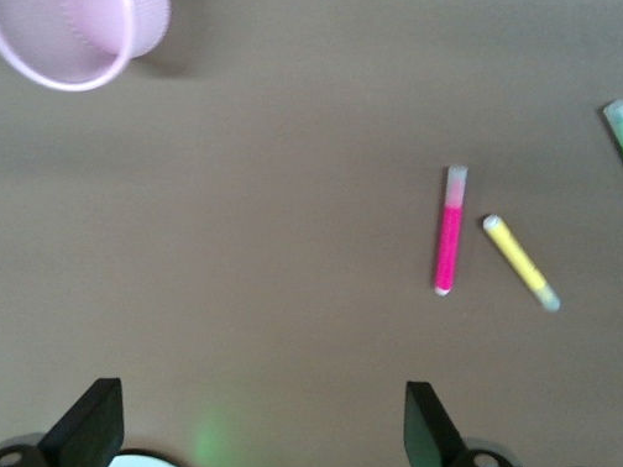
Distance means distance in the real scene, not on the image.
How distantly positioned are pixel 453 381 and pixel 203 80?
0.42 metres

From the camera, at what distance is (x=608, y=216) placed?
0.45 metres

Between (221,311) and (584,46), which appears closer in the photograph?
(584,46)

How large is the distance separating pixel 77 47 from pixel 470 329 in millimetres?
452

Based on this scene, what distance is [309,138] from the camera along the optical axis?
1.347 ft

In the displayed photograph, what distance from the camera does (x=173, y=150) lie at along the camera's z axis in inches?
16.31

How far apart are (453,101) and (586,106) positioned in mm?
110

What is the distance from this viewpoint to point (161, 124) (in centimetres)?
40.3

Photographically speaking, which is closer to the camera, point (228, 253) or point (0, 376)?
point (228, 253)

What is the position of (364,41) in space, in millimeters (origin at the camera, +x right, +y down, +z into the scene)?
(40, -150, 372)

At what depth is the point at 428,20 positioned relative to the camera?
36.5cm

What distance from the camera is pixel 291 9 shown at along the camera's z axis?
0.36 metres

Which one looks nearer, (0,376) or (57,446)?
(57,446)

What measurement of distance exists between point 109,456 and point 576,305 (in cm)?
49.1

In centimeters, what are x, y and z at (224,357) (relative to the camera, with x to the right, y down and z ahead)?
(-9.8, 13.9, 53.6)

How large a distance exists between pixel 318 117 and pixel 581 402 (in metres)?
0.46

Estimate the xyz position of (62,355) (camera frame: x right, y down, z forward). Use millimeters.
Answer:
(-284, 139, 534)

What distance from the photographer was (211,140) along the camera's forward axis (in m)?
0.41

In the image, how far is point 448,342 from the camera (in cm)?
52.6

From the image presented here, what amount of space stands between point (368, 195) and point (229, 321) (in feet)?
0.67

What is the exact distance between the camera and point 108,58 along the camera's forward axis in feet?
1.17

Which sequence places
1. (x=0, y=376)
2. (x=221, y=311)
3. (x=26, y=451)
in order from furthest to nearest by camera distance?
1. (x=0, y=376)
2. (x=221, y=311)
3. (x=26, y=451)

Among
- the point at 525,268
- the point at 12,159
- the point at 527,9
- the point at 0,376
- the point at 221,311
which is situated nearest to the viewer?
the point at 527,9
